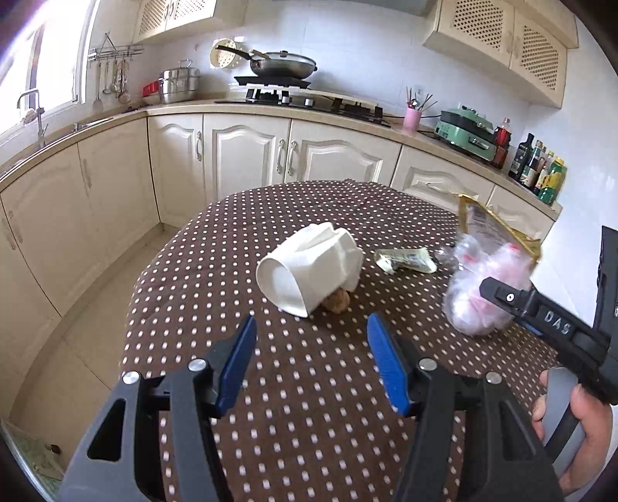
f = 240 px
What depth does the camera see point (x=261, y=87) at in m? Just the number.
0.846
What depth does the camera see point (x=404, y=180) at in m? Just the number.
0.798
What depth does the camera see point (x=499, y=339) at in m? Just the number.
0.188
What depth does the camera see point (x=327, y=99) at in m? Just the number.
0.930
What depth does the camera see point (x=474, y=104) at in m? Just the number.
0.888
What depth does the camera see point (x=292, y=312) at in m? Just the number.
0.184
